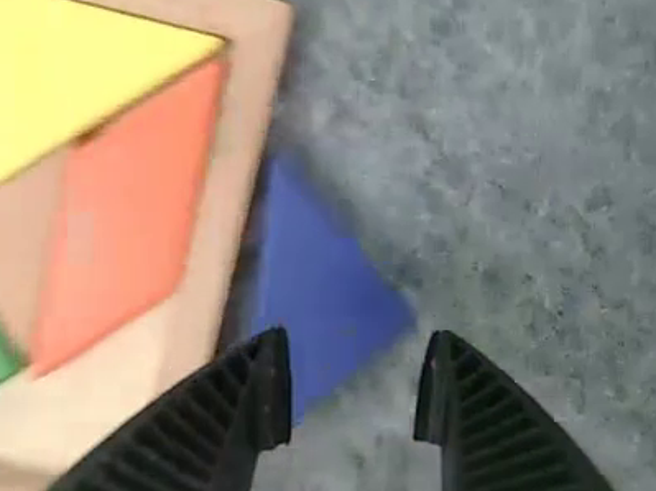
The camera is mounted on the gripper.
(1) Given 270 mm, is the spot at pixel (51, 417) nearer the camera than that?
Solution: yes
(2) Using depth, how far is the spot at pixel (433, 168) from the spot at pixel (92, 181) (millimetres)?
Solution: 73 mm
(3) Give me the range from the camera to the spot at pixel (61, 15). Answer in millimetres.
Solution: 148 mm
(4) Give me the depth of the spot at pixel (433, 168). Answer in millimetres.
Solution: 167 mm
(5) I'd like the distance from the camera to the spot at pixel (372, 367). Answer in millimetres.
Solution: 173 mm
